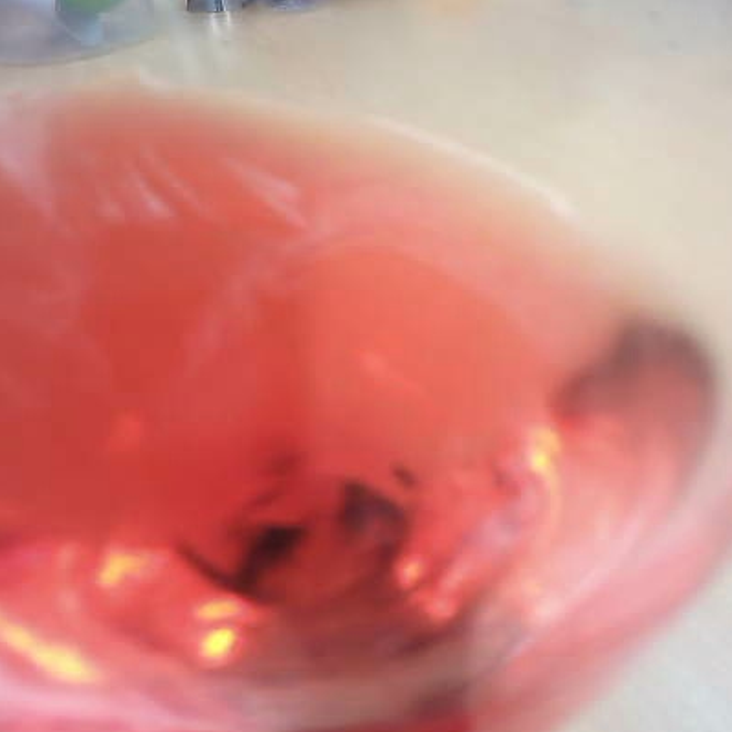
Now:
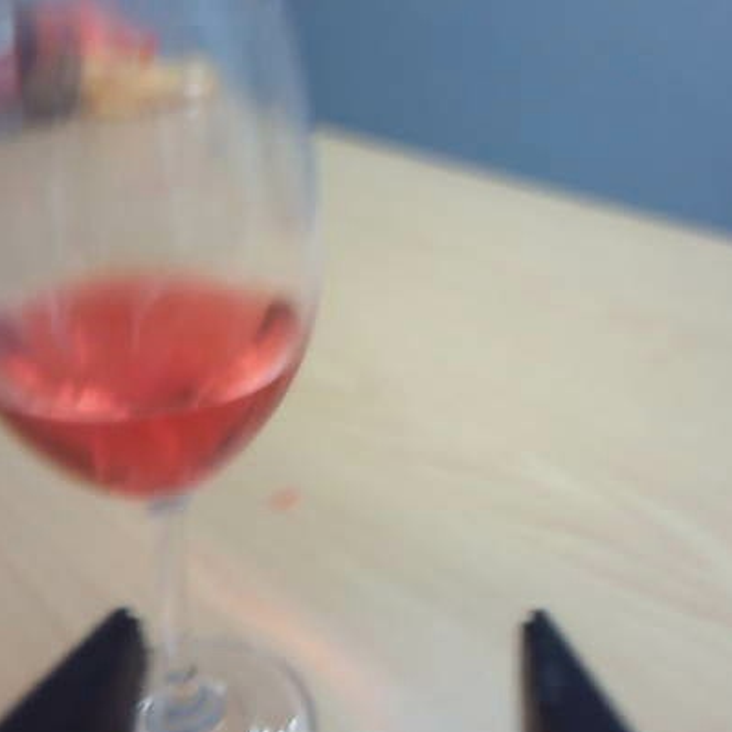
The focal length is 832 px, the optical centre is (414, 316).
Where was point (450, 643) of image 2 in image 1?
out of view
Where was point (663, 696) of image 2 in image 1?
out of view
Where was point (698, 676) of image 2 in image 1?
out of view
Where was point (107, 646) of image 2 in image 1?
on the gripper
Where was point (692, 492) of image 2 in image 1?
out of view
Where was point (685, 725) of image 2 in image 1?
out of view
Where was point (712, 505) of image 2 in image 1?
out of view
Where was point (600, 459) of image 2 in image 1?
out of view
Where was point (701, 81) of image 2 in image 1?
out of view
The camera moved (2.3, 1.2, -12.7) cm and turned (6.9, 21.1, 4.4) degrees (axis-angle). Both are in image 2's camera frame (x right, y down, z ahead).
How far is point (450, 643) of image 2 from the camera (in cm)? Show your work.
In image 1: out of view, so can't triangulate
Depth ≈ 28.7 cm
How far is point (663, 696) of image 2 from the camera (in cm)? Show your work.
In image 1: out of view, so can't triangulate
Depth ≈ 27.2 cm
